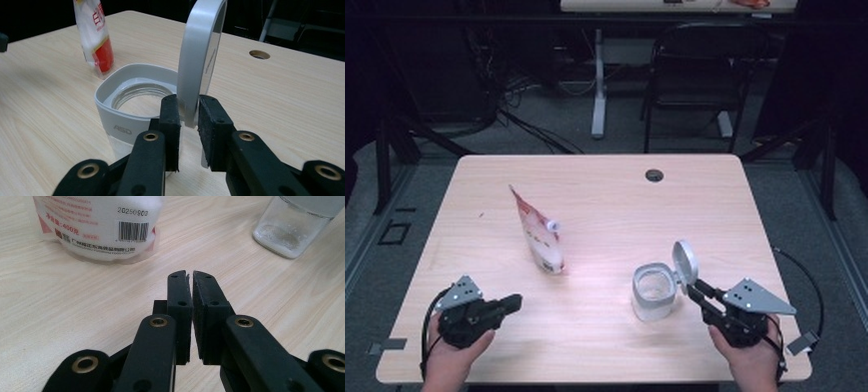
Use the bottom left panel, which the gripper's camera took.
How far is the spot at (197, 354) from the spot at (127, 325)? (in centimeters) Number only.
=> 6.4
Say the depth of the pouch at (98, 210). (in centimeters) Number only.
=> 17.1
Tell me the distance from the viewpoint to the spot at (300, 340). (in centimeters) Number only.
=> 21.2
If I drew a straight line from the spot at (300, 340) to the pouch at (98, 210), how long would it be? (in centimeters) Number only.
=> 22.0
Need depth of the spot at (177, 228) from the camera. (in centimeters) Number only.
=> 28.2
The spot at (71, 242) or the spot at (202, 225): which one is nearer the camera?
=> spot at (71, 242)
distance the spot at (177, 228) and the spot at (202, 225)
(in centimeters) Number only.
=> 3.9
